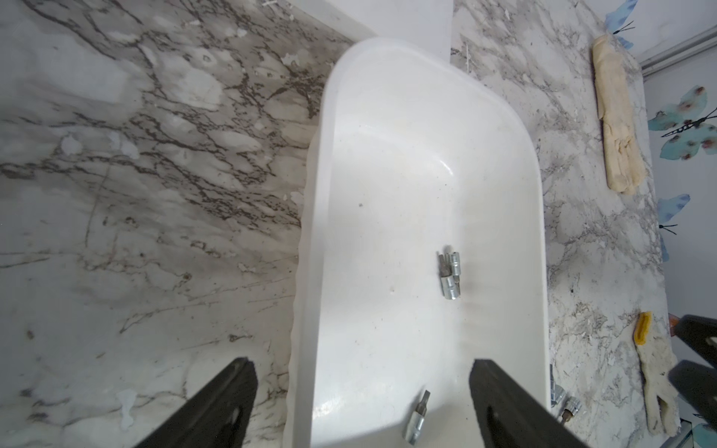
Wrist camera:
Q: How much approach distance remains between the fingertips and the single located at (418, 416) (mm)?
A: approx. 47 millimeters
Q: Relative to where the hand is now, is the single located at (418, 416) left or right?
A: right
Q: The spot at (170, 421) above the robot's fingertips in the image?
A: no
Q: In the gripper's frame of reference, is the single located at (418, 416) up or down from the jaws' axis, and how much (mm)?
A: 115 millimeters down
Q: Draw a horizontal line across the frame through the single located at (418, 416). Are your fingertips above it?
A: yes
